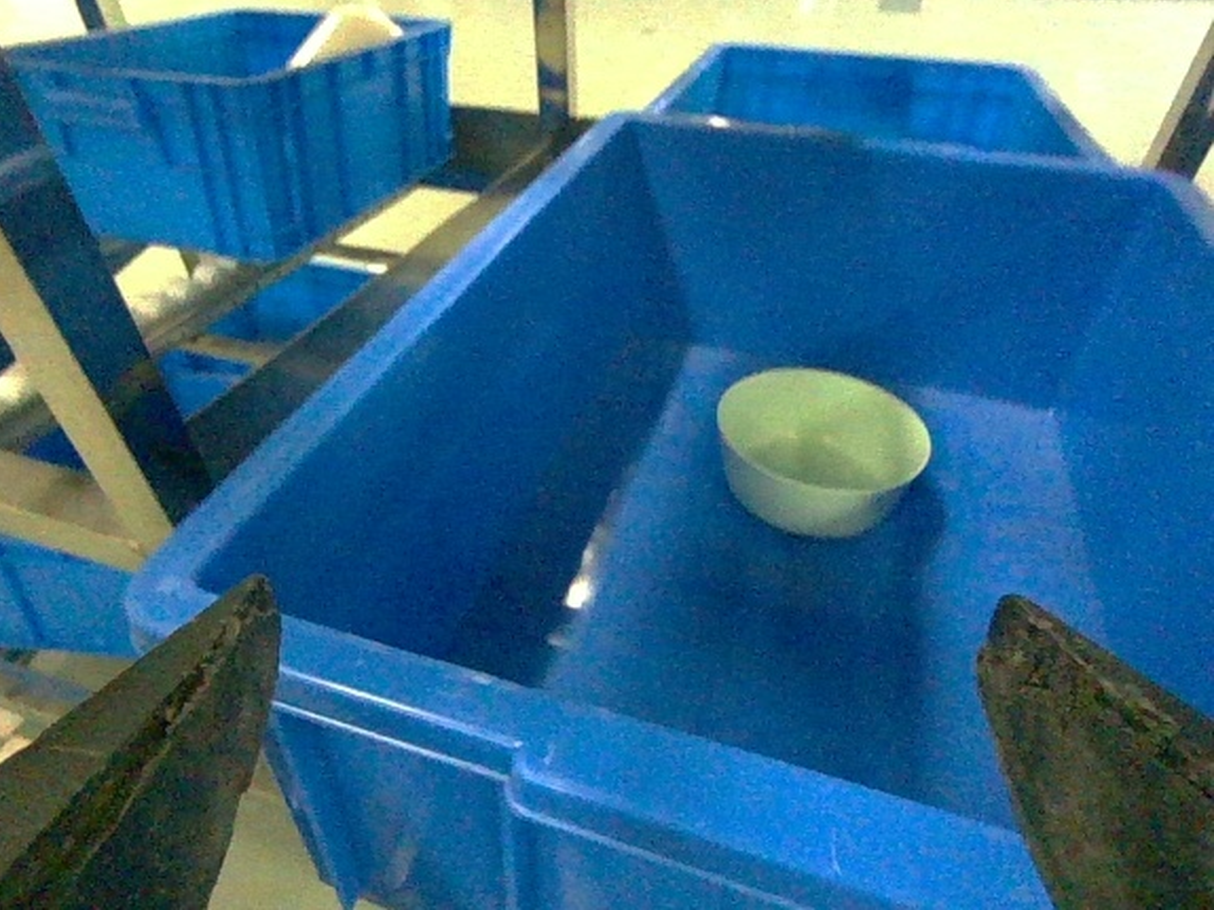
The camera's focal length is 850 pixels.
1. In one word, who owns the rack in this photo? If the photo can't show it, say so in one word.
Unknown
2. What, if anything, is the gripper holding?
The gripper isn't holding anything; its jaws are open and empty.
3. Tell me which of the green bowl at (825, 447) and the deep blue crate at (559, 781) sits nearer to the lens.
deep blue crate
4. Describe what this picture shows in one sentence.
Two dark gripper fingers are open in front of a blue plastic crate with a pale green bowl inside, with more blue crates and a metal rack around it.
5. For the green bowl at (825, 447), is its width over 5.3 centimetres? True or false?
true
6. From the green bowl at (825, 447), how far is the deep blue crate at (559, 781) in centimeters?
41.7
